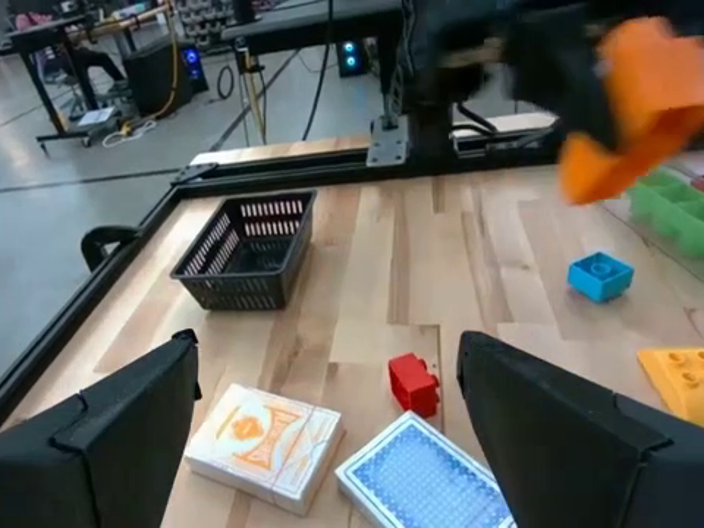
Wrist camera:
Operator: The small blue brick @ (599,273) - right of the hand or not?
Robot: Yes
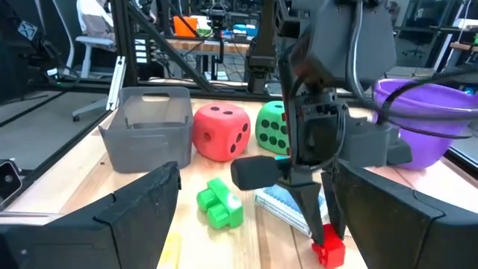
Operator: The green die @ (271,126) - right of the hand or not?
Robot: Yes
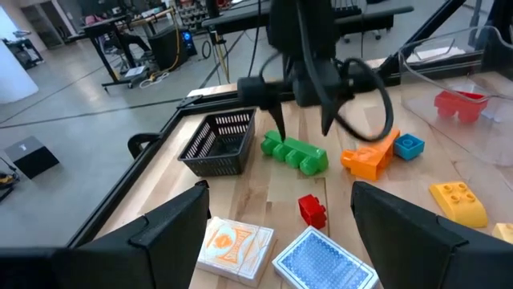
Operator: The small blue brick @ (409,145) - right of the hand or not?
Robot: Yes
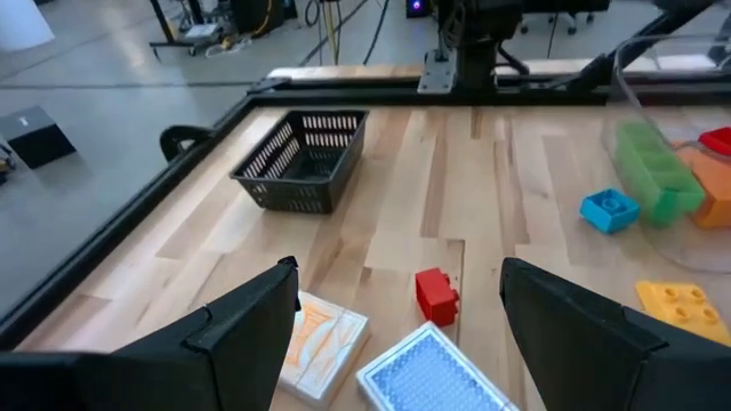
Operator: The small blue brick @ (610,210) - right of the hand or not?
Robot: Yes
